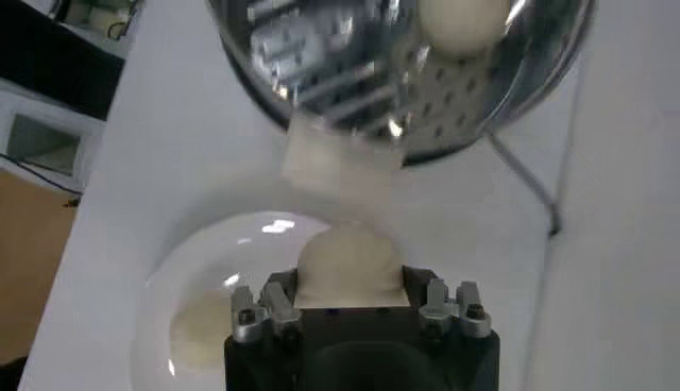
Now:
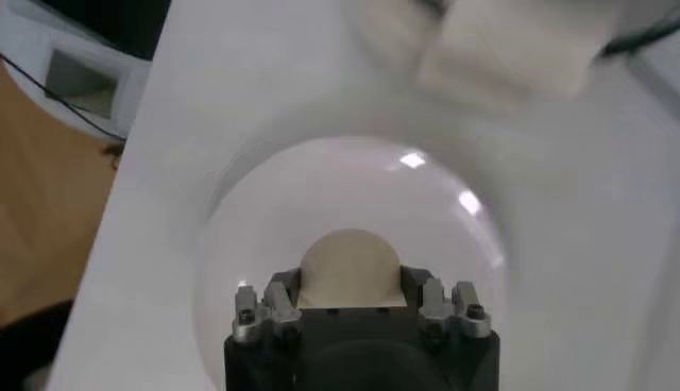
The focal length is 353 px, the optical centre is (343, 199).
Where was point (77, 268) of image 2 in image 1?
[35, 320]
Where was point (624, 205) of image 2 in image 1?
[496, 259]
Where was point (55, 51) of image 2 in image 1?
[17, 115]
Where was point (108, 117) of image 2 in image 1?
[70, 174]
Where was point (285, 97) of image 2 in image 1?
[208, 183]
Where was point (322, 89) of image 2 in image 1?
[239, 175]
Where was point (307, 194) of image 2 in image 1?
[227, 265]
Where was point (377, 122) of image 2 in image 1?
[287, 200]
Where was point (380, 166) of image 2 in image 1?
[289, 238]
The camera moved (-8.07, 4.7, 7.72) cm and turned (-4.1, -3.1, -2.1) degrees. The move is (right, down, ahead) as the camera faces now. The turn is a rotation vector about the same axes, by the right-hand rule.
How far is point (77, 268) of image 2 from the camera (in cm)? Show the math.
In image 1: (35, 320)
Lens distortion: small
Without the rotation = (35, 320) rotated by (4.1, 3.1, 2.1) degrees = (69, 278)
Disparity in y = 278 - 268 = 10 px
Pixels from centre = 278 - 199 = 79 px
Depth = (focal length × move down - pixels from centre × move ahead) / disparity = (353 × 4.7 - 79 × 7.72) / 10 = (1659.1 - 609.88) / 10 = 1049.22 / 10 = 104.9 cm
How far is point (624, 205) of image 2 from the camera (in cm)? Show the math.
In image 1: (496, 259)
Lens distortion: small
Without the rotation = (496, 259) rotated by (4.1, 3.1, 2.1) degrees = (516, 240)
Disparity in x = 516 - 624 = -108 px
Pixels from centre = 516 - 343 = 173 px
Depth = (focal length × move right - pixels from centre × move ahead) / disparity = (353 × (-8.07) - 173 × 7.72) / (-108) = (-2848.71 - 1335.56) / (-108) = -4184.27 / (-108) = 38.7 cm
